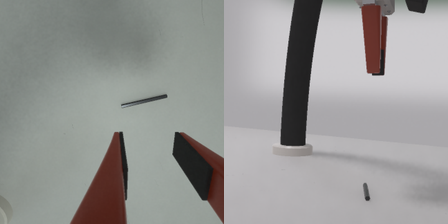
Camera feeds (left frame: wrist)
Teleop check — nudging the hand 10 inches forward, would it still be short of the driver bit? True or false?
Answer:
False.
